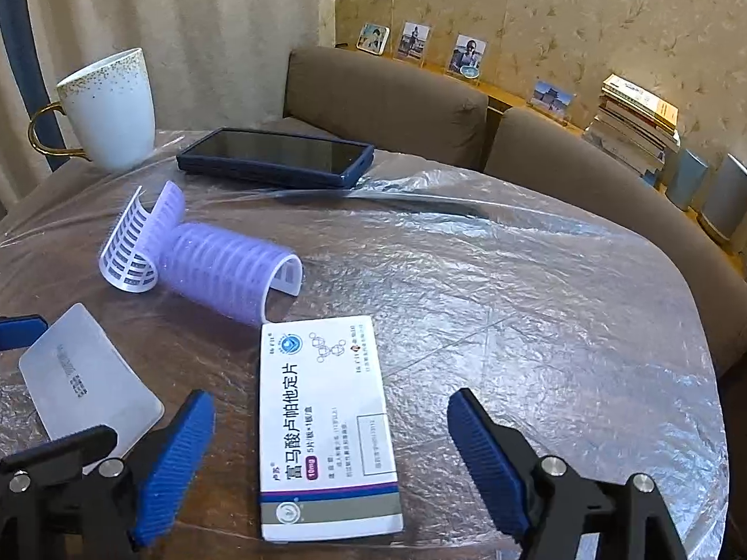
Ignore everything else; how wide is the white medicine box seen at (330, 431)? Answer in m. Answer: 0.055 m
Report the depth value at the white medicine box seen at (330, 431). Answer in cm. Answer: 14.6 cm
